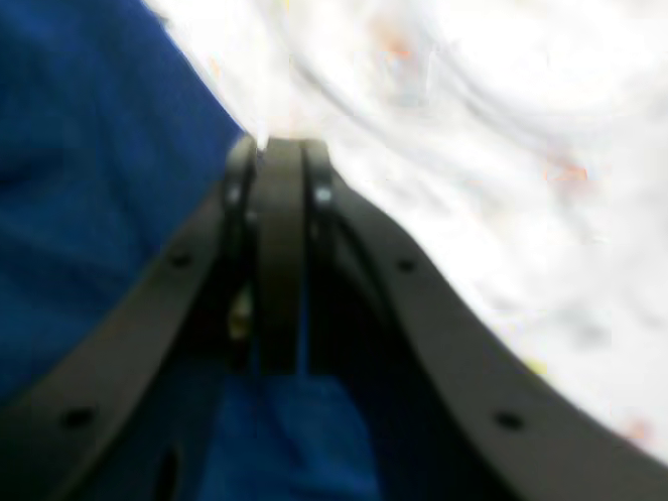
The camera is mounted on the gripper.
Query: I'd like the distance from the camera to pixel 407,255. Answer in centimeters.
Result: 8.7 cm
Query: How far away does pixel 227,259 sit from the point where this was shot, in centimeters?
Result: 9.0 cm
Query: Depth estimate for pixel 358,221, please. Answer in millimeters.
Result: 95 mm
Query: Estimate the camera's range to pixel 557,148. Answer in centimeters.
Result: 16.9 cm
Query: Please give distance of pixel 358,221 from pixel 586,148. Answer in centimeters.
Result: 10.7 cm
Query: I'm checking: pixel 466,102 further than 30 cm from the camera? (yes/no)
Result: no
